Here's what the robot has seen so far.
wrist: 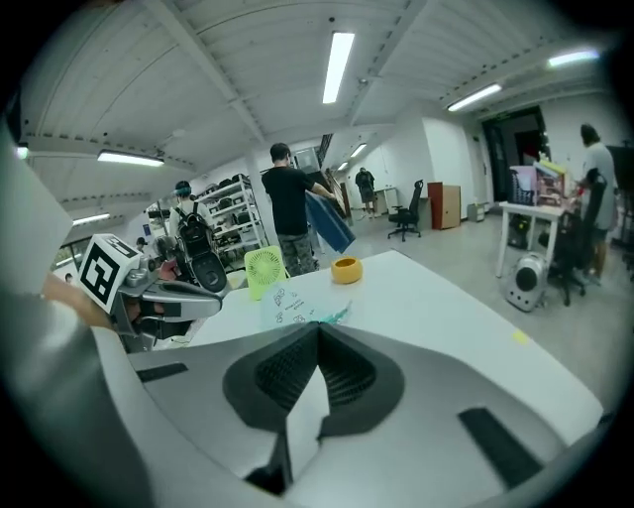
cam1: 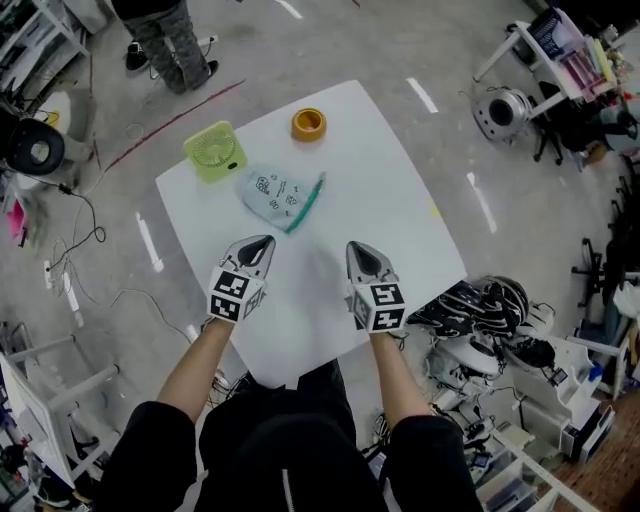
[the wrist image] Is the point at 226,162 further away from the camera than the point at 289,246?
yes
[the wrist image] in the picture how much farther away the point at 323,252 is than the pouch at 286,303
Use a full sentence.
From the camera, the point at 323,252 is more distant than the pouch at 286,303 by 2.76 metres.
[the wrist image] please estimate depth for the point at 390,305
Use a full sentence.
The depth of the point at 390,305 is 0.31 metres.
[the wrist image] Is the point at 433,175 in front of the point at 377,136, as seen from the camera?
yes
